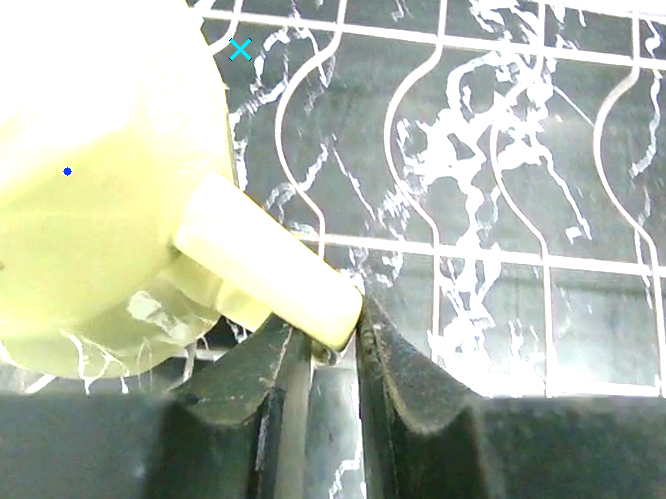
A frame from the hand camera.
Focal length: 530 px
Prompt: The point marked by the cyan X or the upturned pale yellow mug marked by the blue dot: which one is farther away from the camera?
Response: The point marked by the cyan X is further.

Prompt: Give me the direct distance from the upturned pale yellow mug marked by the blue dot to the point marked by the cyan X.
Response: Roughly 180 mm in a straight line.

